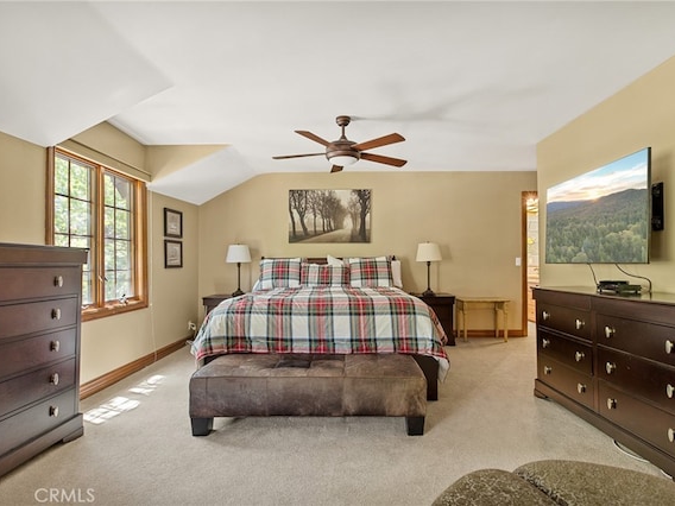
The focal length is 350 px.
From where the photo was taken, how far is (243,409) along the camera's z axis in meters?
2.19

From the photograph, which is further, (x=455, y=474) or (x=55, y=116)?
(x=55, y=116)

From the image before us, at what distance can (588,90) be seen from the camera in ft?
8.54

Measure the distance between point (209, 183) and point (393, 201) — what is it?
2.57 metres

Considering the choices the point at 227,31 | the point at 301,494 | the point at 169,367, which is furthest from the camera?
the point at 169,367

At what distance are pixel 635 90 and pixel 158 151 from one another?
4.50 m

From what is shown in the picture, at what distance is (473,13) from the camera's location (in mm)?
1814

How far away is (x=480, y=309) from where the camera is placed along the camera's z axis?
4970mm

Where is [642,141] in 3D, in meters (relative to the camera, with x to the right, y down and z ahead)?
(2.15, -0.78, 2.40)

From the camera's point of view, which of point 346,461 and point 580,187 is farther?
point 580,187

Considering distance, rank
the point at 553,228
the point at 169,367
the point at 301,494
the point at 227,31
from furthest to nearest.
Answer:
1. the point at 169,367
2. the point at 553,228
3. the point at 227,31
4. the point at 301,494

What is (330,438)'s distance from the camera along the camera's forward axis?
218 centimetres

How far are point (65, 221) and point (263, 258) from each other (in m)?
2.49

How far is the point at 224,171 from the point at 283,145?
1.02m

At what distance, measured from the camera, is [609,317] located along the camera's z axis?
6.78 ft

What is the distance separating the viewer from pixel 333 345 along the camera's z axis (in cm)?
271

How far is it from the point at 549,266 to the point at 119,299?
439 cm

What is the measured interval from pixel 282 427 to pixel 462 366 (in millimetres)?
2149

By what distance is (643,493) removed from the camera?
811mm

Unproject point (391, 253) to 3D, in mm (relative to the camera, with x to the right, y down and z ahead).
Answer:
(801, 9, 5104)

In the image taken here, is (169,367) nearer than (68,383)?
No

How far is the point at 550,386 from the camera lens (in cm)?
265

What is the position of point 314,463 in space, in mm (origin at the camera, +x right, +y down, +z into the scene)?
(-124, 1153, 1912)
